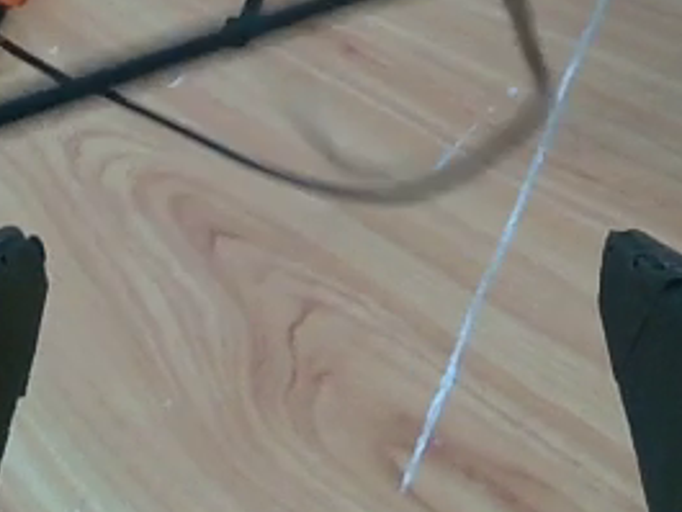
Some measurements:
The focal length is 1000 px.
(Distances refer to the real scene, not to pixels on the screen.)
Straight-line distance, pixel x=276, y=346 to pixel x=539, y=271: 76 mm.
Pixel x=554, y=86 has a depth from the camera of 253 mm.
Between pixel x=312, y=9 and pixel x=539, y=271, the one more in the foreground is pixel x=539, y=271.
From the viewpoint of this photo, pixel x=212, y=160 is 305 mm away.
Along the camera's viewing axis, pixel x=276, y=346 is 279 mm out.
